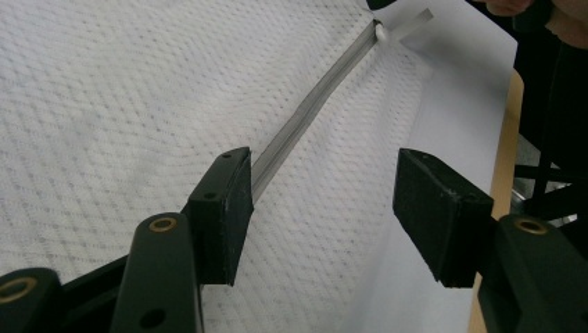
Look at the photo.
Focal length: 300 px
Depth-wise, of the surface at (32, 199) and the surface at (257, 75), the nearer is the surface at (32, 199).
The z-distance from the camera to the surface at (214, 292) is 134 millimetres.
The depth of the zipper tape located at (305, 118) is 195 millimetres.
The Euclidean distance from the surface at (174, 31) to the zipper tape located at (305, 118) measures 98 millimetres.
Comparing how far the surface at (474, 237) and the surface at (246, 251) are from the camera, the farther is the surface at (246, 251).
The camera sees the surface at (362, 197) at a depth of 185 millimetres.
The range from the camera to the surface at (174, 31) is 185 millimetres.
